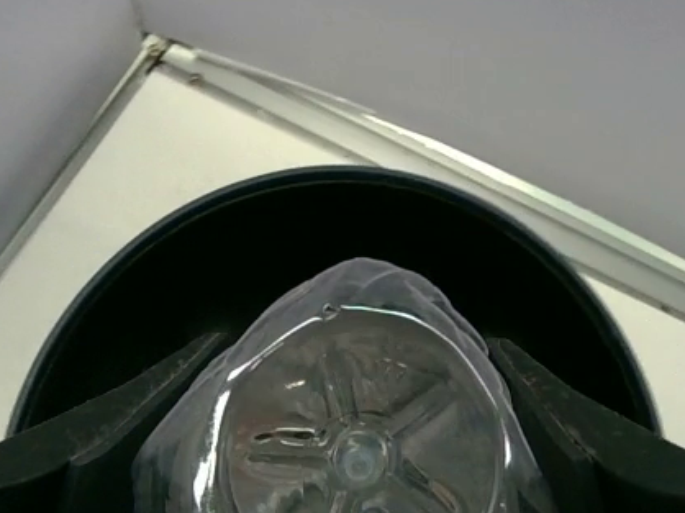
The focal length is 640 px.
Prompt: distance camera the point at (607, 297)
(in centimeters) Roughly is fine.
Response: 54 centimeters

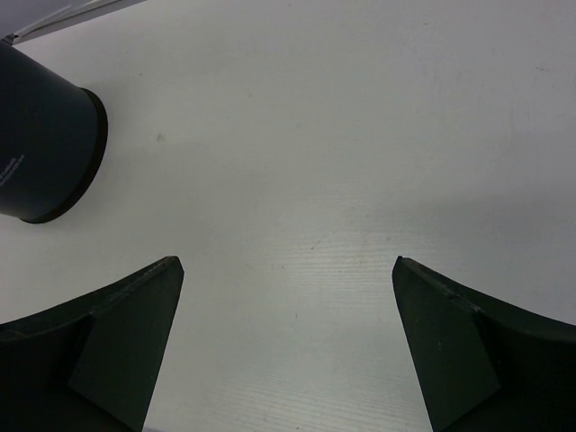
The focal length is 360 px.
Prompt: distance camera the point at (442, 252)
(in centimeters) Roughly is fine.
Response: 31 centimeters

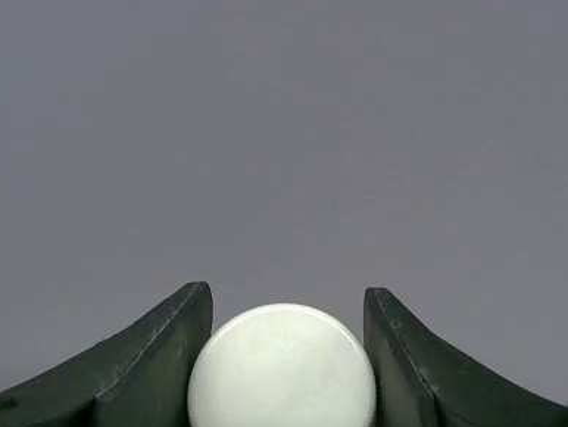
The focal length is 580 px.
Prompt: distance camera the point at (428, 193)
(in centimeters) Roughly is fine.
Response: 58 centimeters

